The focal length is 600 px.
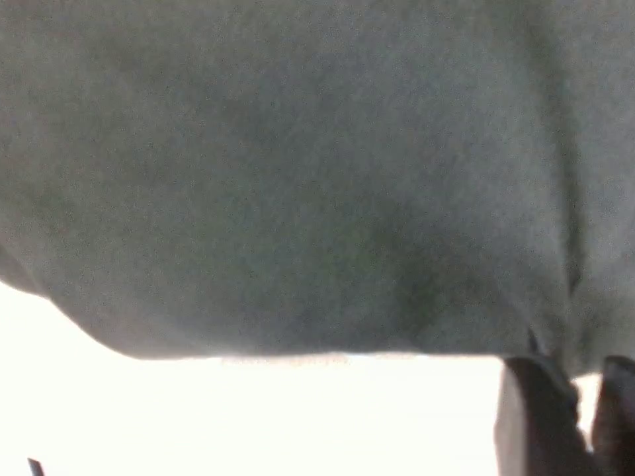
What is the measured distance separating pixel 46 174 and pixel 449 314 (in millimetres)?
91

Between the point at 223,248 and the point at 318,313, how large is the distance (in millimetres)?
26

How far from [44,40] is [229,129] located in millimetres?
37

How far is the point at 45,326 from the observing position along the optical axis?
0.160 meters

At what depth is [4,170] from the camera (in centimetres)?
12.8

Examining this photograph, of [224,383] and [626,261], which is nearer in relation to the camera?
[626,261]

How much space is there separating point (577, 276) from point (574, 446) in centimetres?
4.7

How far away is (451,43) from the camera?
10.9 cm

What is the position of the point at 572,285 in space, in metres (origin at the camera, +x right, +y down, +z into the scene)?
(0.054, 0.010, 0.125)

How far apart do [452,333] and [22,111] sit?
0.101m

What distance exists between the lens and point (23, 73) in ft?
0.386

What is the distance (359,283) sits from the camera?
13.2 centimetres

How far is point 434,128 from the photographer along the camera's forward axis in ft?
0.380

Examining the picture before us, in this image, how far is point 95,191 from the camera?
0.421 ft

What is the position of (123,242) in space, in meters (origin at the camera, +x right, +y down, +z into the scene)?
(-0.042, 0.001, 0.132)

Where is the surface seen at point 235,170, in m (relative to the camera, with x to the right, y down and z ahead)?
(-0.017, -0.014, 0.123)

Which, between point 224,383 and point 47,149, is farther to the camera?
point 224,383

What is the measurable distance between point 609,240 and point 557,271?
0.012m

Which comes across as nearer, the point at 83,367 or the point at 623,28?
the point at 623,28

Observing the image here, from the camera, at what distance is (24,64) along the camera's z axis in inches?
4.60

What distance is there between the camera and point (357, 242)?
0.421 ft
